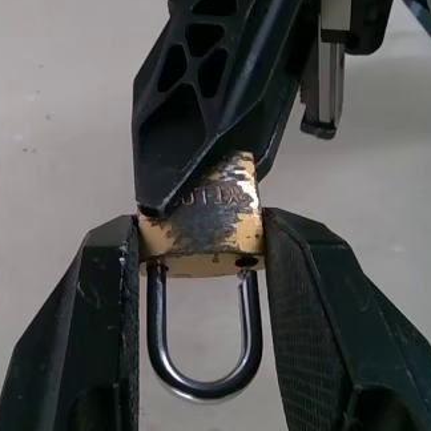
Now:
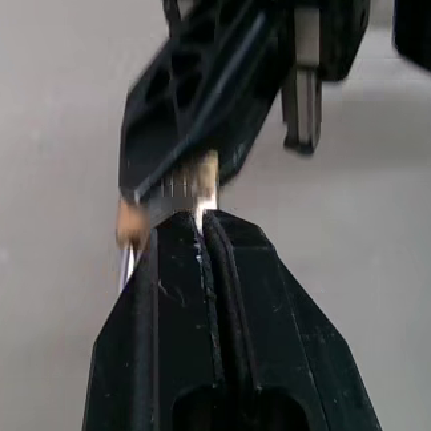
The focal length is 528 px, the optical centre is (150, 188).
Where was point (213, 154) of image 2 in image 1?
[247, 147]
